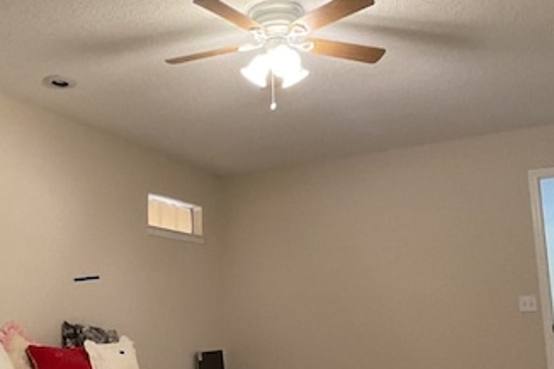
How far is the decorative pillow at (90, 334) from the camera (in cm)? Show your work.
Edges: (61, 333), (119, 338)
Actual span: about 39.2 cm
Span in the image = sqrt((119 - 61)^2 + (338 - 333)^2) = 58 px
Focal length: about 570 px
Depth = focal length * actual span / span in the image = 570 * 39.2 / 58 = 385.2 cm
